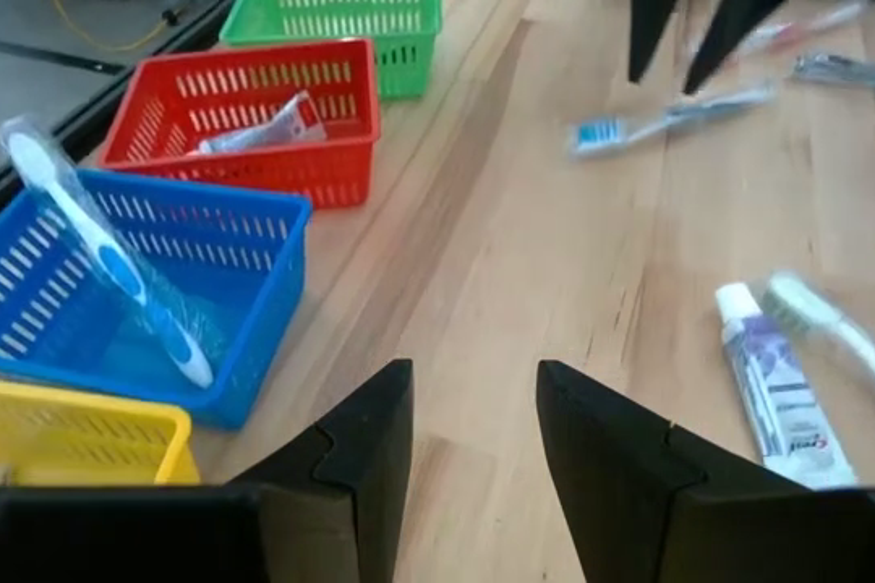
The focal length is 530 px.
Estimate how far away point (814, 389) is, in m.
0.25
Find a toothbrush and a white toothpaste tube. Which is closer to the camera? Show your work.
Toothbrush: pixel (31, 159), depth: about 25.1 cm
White toothpaste tube: pixel (799, 444), depth: about 22.4 cm
Comparison: 22.4 < 25.1
Answer: white toothpaste tube
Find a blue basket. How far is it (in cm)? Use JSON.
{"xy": [13, 314], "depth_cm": 26.1}
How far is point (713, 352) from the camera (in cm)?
26.1
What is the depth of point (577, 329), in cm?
27.2
